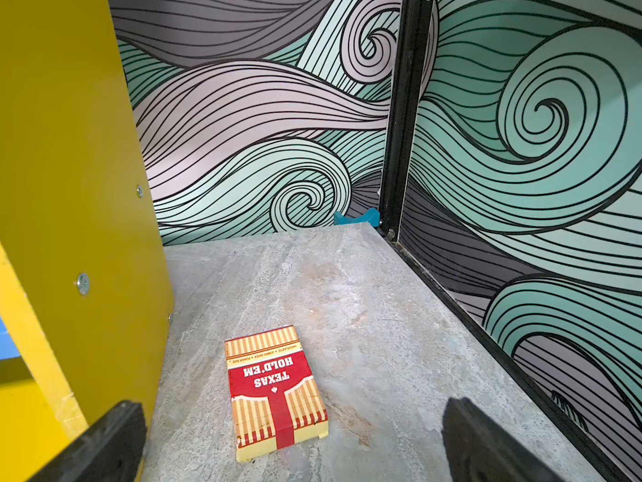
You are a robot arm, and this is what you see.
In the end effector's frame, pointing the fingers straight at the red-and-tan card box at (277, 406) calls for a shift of 0.8 centimetres left and 11.6 centimetres down.
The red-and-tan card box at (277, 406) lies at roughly 22.7 centimetres from the camera.
